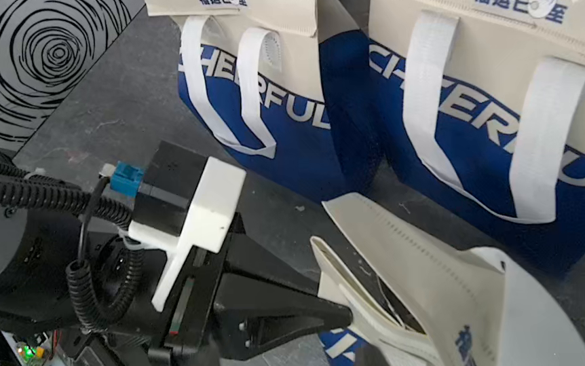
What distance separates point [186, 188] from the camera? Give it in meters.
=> 0.212 m
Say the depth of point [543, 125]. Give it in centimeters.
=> 24.9 cm
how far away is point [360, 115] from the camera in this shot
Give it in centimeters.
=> 43.7 cm
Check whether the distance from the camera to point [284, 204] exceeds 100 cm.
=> no
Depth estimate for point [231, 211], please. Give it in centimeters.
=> 21.3 cm
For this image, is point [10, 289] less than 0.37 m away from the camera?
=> yes
